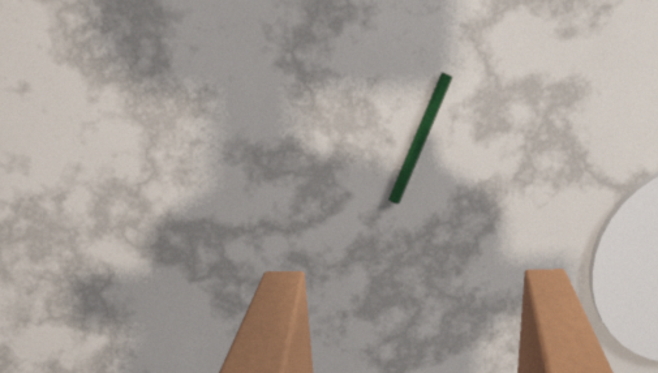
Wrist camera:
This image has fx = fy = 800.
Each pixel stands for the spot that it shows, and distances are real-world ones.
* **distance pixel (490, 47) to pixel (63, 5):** 144 mm.
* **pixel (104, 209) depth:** 290 mm.
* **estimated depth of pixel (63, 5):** 271 mm.
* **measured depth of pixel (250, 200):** 292 mm.
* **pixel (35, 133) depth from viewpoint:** 282 mm.
